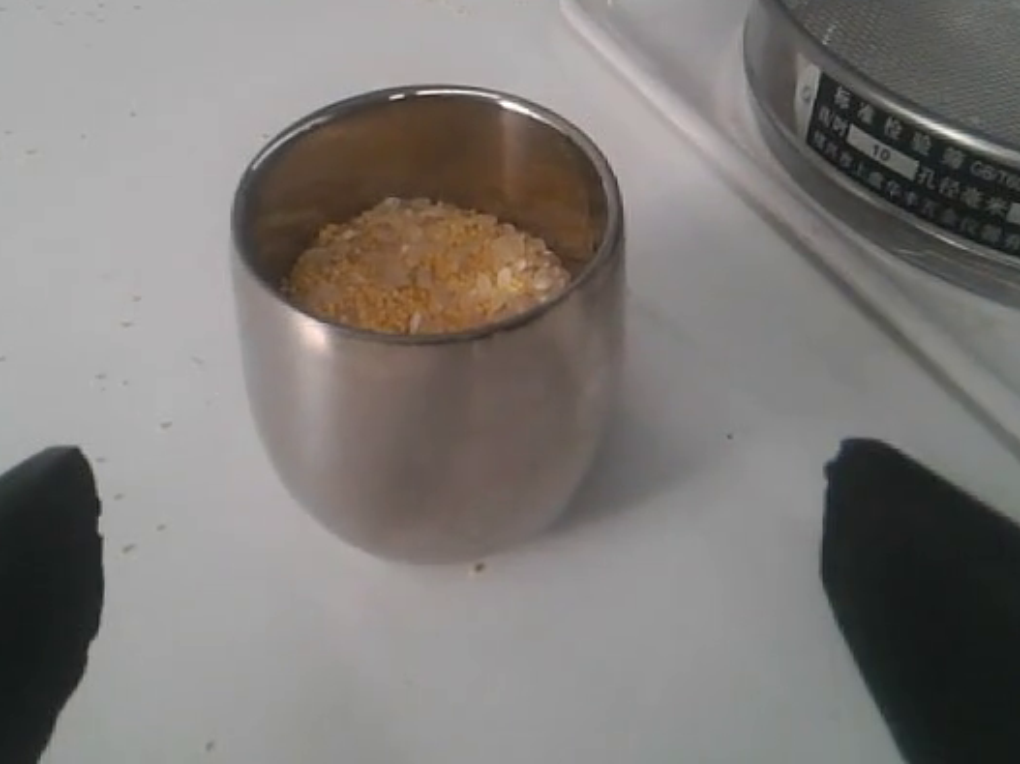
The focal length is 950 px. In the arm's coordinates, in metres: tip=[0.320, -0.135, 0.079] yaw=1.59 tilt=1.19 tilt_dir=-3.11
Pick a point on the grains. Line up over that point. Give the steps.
Grains: at (426, 265)
Going straight down, the gripper lands at: (460, 755)
Offset right in the image ≈ -0.007 m
Offset up in the image ≈ 0.072 m
Image right, in the arm's axes = (cos(yaw), sin(yaw)) = (cos(1.59), sin(1.59)) = (-0.019, 1.000)
Image up, in the arm's axes = (-sin(yaw), cos(yaw)) = (-1.000, -0.019)
Move = offset right · image right + offset up · image up = -0.007 · (-0.019, 1.000) + 0.072 · (-1.000, -0.019) = (-0.072, -0.008) m
New position = tip + move = (0.320, -0.135) + (-0.072, -0.008) = (0.248, -0.143) m
Distance to move = √((-0.072)² + (-0.008)²) = 0.072 m
Lined up already (within 0.02 m)? 0.072 ≥ 0.02, so no
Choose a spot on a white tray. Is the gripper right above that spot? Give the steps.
White tray: at (662, 29)
Going straight down, the gripper lands at: (460, 755)
Offset right in the image ≈ 0.074 m
Offset up in the image ≈ 0.240 m
Image right, in the arm's axes = (cos(yaw), sin(yaw)) = (cos(1.59), sin(1.59)) = (-0.019, 1.000)
Image up, in the arm's axes = (-sin(yaw), cos(yaw)) = (-1.000, -0.019)
Move = offset right · image right + offset up · image up = 0.074 · (-0.019, 1.000) + 0.240 · (-1.000, -0.019) = (-0.241, 0.069) m
New position = tip + move = (0.320, -0.135) + (-0.241, 0.069) = (0.079, -0.066) m
Distance to move = √((-0.241)² + 0.069²) = 0.251 m
Lined up (within 0.02 m)? 0.251 ≥ 0.02, so no
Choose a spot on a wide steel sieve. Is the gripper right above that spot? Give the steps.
Wide steel sieve: at (935, 49)
Going straight down, the gripper lands at: (460, 755)
Offset right in the image ≈ 0.158 m
Offset up in the image ≈ 0.216 m
Image right, in the arm's axes = (cos(yaw), sin(yaw)) = (cos(1.59), sin(1.59)) = (-0.019, 1.000)
Image up, in the arm's axes = (-sin(yaw), cos(yaw)) = (-1.000, -0.019)
Move = offset right · image right + offset up · image up = 0.158 · (-0.019, 1.000) + 0.216 · (-1.000, -0.019) = (-0.219, 0.154) m
New position = tip + move = (0.320, -0.135) + (-0.219, 0.154) = (0.101, 0.019) m
Distance to move = √((-0.219)² + 0.154²) = 0.268 m
Lined up (within 0.02 m)? 0.268 ≥ 0.02, so no
